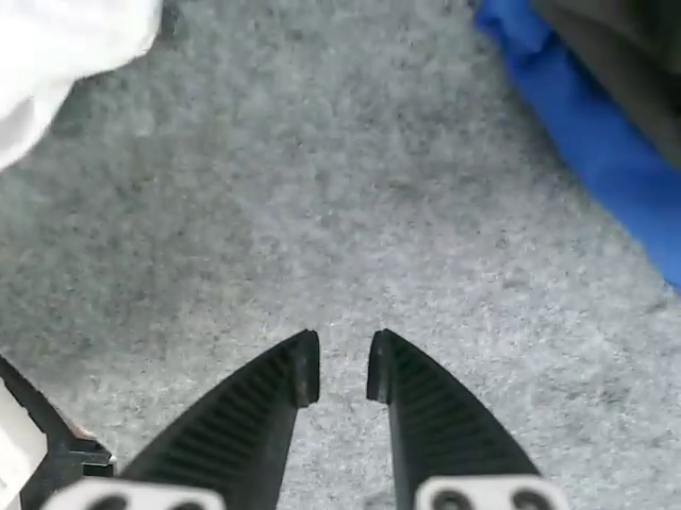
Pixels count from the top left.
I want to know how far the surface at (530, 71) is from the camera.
about 0.139 m

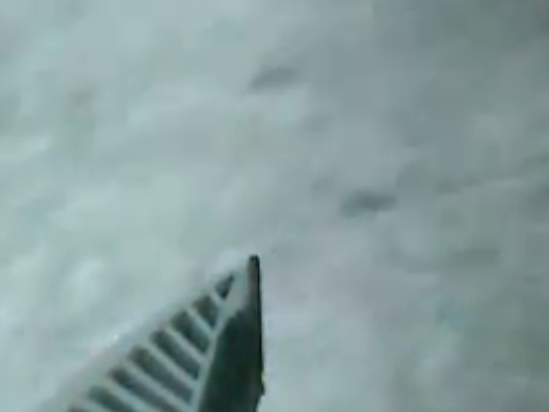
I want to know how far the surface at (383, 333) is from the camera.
about 0.228 m

